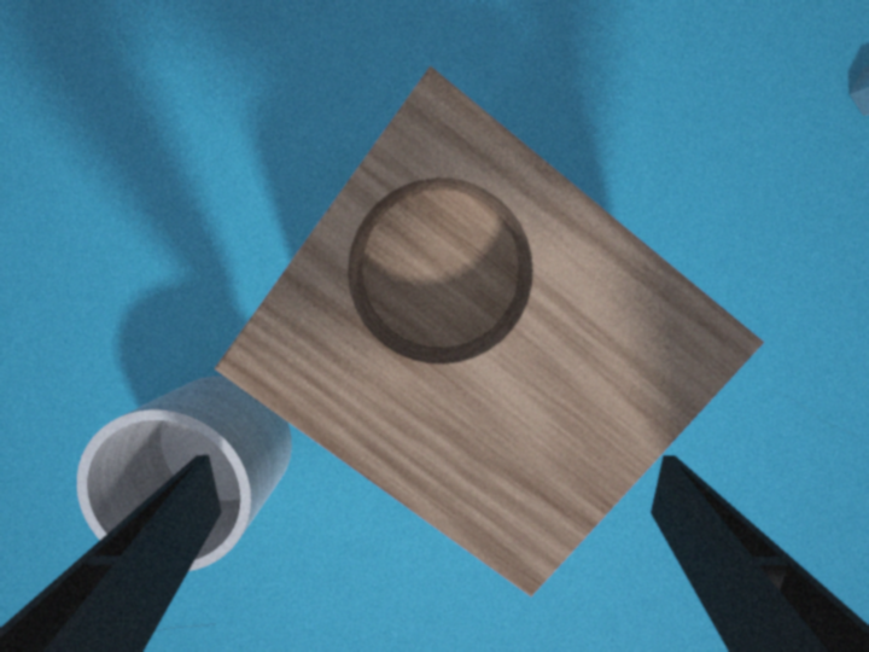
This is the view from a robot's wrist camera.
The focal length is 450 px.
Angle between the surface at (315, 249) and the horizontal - 0 deg
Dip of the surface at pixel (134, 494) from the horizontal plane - 90 deg
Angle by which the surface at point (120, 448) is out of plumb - 0 deg
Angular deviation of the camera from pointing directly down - 9 deg
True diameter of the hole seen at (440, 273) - 3.2 cm
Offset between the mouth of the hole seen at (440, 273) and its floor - 1.5 cm
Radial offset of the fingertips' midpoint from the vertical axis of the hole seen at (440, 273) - 5.0 cm
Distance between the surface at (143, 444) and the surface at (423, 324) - 10.3 cm
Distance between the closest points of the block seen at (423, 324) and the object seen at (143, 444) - 2.8 cm
